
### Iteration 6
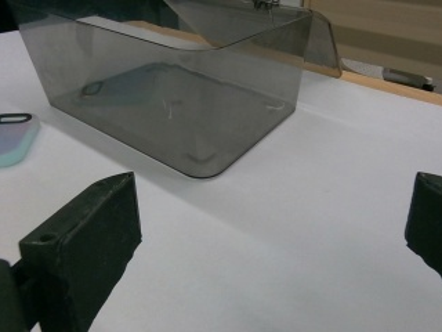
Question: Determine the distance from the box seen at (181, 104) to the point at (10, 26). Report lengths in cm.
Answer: 130.8 centimetres

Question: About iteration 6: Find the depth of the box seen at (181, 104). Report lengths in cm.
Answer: 19.8 centimetres

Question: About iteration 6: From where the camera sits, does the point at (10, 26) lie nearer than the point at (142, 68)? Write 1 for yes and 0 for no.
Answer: 0


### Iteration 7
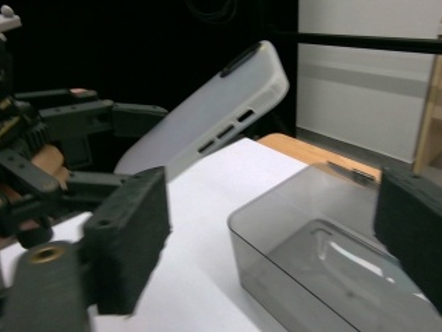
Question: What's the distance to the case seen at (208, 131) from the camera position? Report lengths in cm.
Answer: 15.4 centimetres

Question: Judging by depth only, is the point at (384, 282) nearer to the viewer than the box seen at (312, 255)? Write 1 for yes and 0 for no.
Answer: 1


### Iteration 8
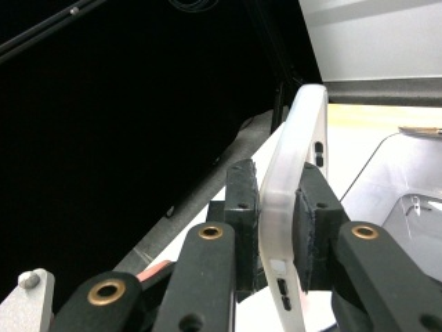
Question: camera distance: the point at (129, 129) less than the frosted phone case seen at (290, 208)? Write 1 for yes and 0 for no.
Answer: 0

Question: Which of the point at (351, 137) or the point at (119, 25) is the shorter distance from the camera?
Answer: The point at (351, 137)

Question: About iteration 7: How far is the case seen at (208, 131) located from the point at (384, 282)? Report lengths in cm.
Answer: 30.7 centimetres

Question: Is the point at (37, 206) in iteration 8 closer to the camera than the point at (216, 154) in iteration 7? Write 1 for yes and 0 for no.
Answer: 0

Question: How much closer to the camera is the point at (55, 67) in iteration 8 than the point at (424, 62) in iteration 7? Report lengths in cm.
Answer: 19.7 centimetres

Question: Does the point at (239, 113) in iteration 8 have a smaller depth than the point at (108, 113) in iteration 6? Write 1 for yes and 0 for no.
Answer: 0

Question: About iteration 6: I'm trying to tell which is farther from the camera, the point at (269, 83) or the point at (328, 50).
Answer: The point at (328, 50)

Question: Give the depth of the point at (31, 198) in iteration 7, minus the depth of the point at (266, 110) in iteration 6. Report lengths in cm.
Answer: -9.9 centimetres

